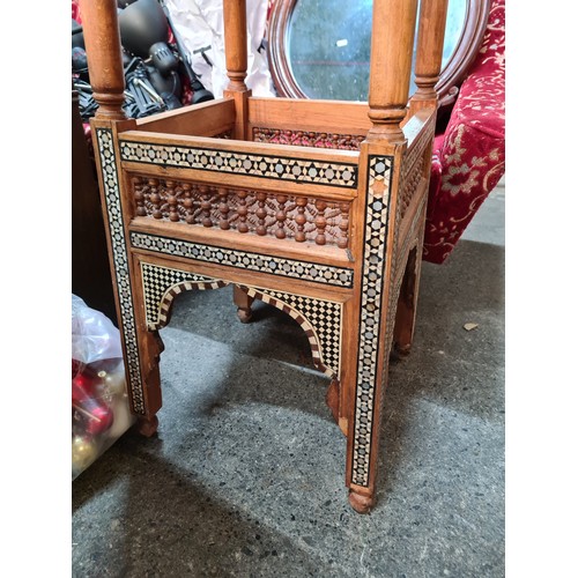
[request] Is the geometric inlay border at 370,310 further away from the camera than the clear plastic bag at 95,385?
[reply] No.
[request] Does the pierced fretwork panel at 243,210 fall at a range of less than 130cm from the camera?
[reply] Yes.
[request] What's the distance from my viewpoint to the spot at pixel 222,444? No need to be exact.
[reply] The depth is 122cm.
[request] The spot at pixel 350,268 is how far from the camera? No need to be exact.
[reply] I'd say 98cm.
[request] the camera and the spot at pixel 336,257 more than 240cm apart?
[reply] No.
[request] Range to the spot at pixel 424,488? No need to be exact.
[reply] The spot at pixel 424,488 sits about 114cm away.
